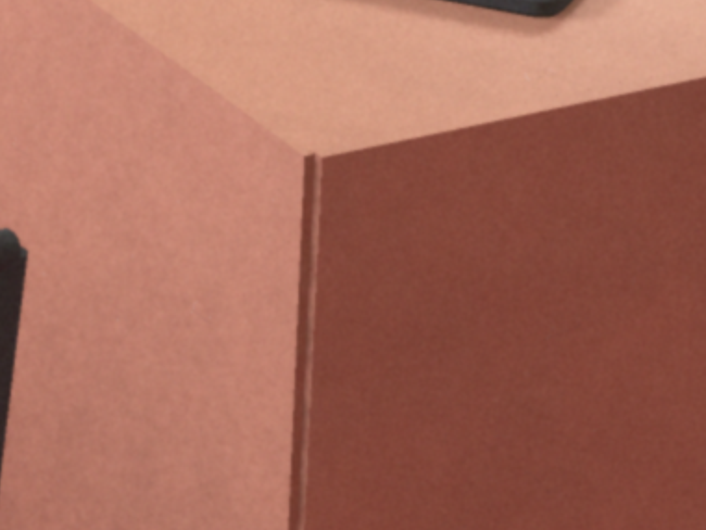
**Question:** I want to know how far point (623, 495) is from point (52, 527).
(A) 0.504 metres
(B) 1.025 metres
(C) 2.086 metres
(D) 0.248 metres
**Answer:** D

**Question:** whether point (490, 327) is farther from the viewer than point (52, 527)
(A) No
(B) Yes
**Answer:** A

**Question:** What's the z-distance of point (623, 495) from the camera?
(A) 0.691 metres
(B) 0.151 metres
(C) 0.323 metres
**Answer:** A

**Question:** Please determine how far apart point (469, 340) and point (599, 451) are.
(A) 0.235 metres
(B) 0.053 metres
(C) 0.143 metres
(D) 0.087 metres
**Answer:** D

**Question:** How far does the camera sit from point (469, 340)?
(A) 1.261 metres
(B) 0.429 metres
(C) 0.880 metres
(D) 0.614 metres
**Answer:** D

